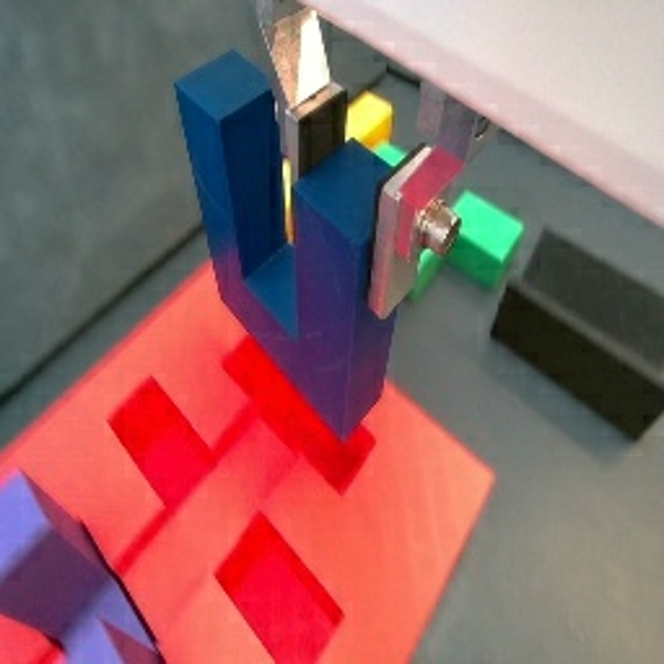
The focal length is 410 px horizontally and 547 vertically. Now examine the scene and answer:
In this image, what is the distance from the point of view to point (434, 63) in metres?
0.072

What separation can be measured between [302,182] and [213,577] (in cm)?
15.7

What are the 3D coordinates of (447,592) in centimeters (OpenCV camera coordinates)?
(7.7, 12.1, 25.2)

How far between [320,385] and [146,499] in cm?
11.8

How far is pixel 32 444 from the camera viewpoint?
0.246 m

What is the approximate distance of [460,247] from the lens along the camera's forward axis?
1.228 feet

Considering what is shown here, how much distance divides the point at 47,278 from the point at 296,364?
262 mm

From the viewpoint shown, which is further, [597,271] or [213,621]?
[597,271]

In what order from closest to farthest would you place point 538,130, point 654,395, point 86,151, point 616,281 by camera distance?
point 538,130 → point 654,395 → point 616,281 → point 86,151

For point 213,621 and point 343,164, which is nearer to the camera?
point 343,164

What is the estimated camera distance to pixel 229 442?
0.836 ft

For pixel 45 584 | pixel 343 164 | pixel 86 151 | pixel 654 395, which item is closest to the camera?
pixel 343 164

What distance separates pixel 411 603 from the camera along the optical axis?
0.661ft

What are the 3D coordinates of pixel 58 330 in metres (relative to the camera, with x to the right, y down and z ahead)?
(-0.226, -0.003, 0.342)

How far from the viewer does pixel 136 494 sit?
23.1 cm

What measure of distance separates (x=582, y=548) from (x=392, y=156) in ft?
1.009

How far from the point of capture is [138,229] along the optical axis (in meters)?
0.380

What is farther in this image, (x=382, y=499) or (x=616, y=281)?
(x=616, y=281)

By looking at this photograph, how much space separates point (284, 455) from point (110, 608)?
10.9 cm

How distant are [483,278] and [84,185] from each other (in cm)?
36.3

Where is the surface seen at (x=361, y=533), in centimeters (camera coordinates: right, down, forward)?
(2.0, 8.0, 21.8)

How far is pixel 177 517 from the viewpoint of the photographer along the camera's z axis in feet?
0.767

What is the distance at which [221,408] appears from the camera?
256mm
